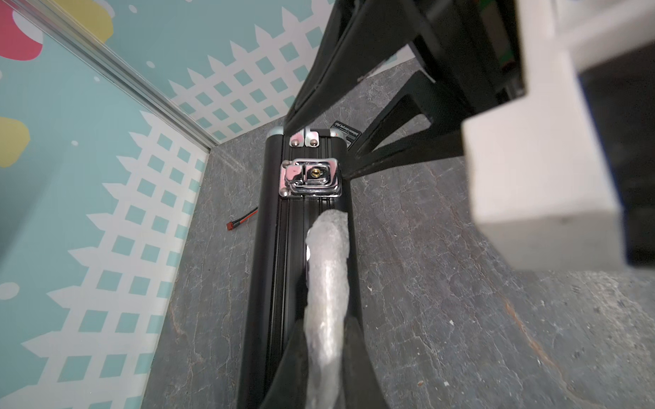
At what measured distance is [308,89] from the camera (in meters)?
0.122

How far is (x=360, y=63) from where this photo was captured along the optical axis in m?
0.093

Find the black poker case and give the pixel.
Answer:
(303, 227)

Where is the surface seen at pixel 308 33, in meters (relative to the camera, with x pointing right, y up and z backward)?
(-0.036, 0.306, -0.447)

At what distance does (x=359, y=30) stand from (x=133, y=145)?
0.592 meters

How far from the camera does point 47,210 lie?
36.9 cm

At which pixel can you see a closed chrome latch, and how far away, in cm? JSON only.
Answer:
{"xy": [310, 177], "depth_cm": 14.9}

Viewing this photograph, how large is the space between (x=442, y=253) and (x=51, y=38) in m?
0.713

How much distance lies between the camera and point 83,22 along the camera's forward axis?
0.418m

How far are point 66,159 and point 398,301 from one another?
0.568 meters

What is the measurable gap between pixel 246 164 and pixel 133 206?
0.766ft

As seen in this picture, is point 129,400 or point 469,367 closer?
point 469,367

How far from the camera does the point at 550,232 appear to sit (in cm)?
4.3

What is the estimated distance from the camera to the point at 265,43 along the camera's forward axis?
460 mm

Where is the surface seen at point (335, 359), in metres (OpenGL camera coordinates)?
(0.003, -0.045, -0.075)

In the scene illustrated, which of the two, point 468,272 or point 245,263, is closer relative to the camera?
point 468,272

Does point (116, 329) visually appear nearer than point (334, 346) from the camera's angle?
No

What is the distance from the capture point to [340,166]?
0.157 m

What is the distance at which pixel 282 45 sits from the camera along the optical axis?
46.4cm
